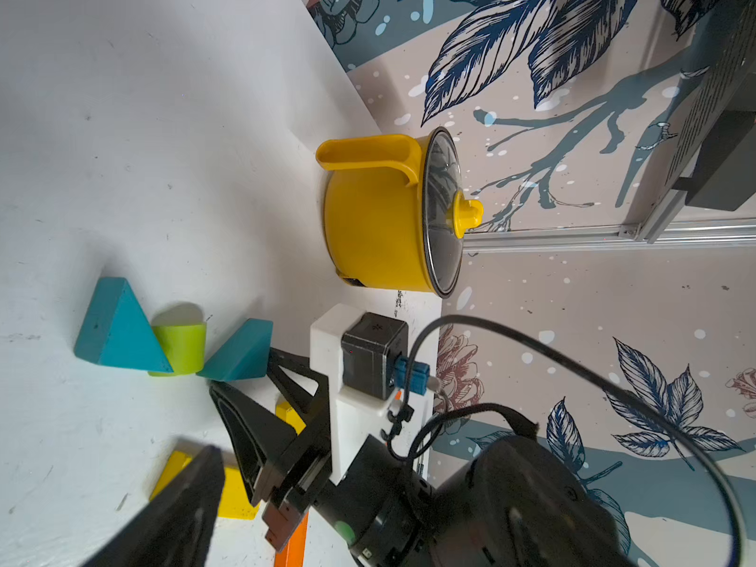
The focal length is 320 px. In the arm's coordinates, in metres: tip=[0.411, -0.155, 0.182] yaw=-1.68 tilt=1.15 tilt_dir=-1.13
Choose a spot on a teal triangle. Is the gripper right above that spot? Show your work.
Teal triangle: pixel (115, 341)
Going straight down, the gripper lands at: (86, 382)
Offset right in the picture ≈ -0.001 m
Offset up in the picture ≈ 0.023 m
Picture right, in the arm's axes = (cos(yaw), sin(yaw)) = (cos(-1.68), sin(-1.68)) = (-0.109, -0.994)
Picture up, in the arm's axes = (-sin(yaw), cos(yaw)) = (0.994, -0.109)
Move = offset right × picture right + offset up × picture up = -0.001 × (-0.109, -0.994) + 0.023 × (0.994, -0.109) = (0.023, -0.002) m
Target = tip + move = (0.411, -0.155) + (0.023, -0.002) = (0.434, -0.157) m
Distance to move = √(0.023² + (-0.002)²) = 0.023 m
Lined up (within 0.02 m)? 0.023 ≥ 0.02, so no
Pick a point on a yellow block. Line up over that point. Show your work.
Yellow block: pixel (235, 506)
Going straight down, the gripper lands at: (86, 382)
Offset right in the picture ≈ 0.088 m
Offset up in the picture ≈ -0.107 m
Picture right, in the arm's axes = (cos(yaw), sin(yaw)) = (cos(-1.68), sin(-1.68)) = (-0.109, -0.994)
Picture up, in the arm's axes = (-sin(yaw), cos(yaw)) = (0.994, -0.109)
Move = offset right × picture right + offset up × picture up = 0.088 × (-0.109, -0.994) + (-0.107) × (0.994, -0.109) = (-0.116, -0.076) m
Target = tip + move = (0.411, -0.155) + (-0.116, -0.076) = (0.295, -0.231) m
Distance to move = √((-0.116)² + (-0.076)²) = 0.139 m
Already lined up (within 0.02 m)? 0.139 ≥ 0.02, so no
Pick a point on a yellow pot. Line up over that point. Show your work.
Yellow pot: pixel (399, 211)
Going straight down, the gripper lands at: (86, 382)
Offset right in the picture ≈ 0.198 m
Offset up in the picture ≈ 0.114 m
Picture right, in the arm's axes = (cos(yaw), sin(yaw)) = (cos(-1.68), sin(-1.68)) = (-0.109, -0.994)
Picture up, in the arm's axes = (-sin(yaw), cos(yaw)) = (0.994, -0.109)
Move = offset right × picture right + offset up × picture up = 0.198 × (-0.109, -0.994) + 0.114 × (0.994, -0.109) = (0.092, -0.209) m
Target = tip + move = (0.411, -0.155) + (0.092, -0.209) = (0.503, -0.364) m
Distance to move = √(0.092² + (-0.209)²) = 0.228 m
Already lined up (within 0.02 m)? 0.228 ≥ 0.02, so no
